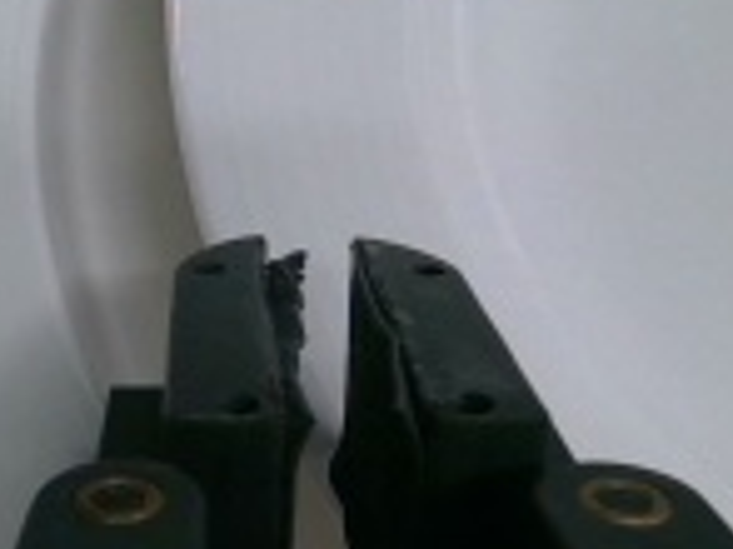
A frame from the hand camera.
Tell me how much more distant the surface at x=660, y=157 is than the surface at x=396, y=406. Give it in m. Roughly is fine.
0.08
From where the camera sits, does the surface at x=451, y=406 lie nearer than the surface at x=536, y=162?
Yes.
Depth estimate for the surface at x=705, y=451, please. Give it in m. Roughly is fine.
0.14
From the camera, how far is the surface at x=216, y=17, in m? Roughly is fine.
0.10
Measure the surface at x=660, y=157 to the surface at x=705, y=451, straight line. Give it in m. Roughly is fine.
0.04
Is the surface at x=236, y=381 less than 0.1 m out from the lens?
Yes.
